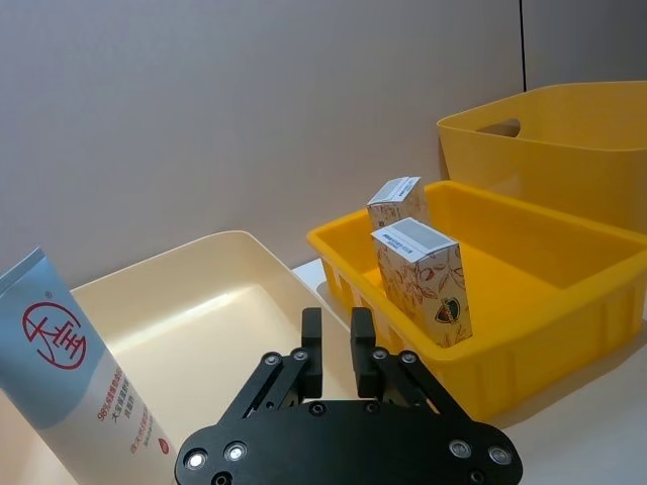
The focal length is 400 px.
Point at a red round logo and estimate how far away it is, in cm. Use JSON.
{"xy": [53, 328], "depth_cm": 20.0}
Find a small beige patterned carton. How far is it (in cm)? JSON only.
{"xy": [419, 260], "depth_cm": 25.0}
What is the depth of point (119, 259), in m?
0.44
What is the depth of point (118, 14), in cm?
36.8
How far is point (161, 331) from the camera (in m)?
0.45
